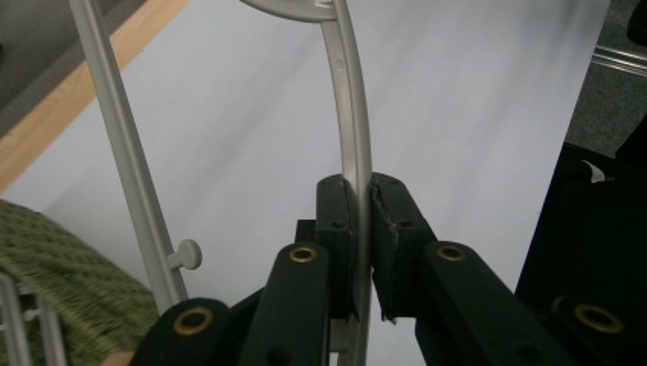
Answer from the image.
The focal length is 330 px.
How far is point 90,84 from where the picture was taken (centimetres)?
About 43.2 centimetres from the camera.
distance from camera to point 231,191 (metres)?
About 0.329 metres.
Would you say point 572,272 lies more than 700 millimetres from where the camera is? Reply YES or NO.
NO.
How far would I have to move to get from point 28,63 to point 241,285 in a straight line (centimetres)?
About 166.7 centimetres apart.
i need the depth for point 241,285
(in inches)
Estimated at 11.4 inches.
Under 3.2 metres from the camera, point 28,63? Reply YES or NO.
YES.
